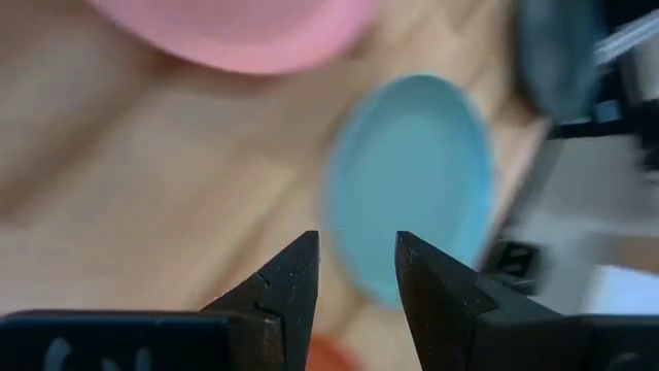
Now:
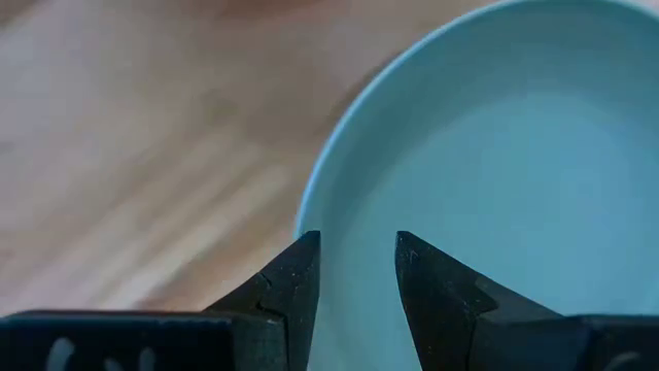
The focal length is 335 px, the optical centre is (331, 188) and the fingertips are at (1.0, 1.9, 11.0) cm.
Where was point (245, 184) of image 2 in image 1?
[263, 194]
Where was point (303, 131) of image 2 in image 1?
[307, 148]
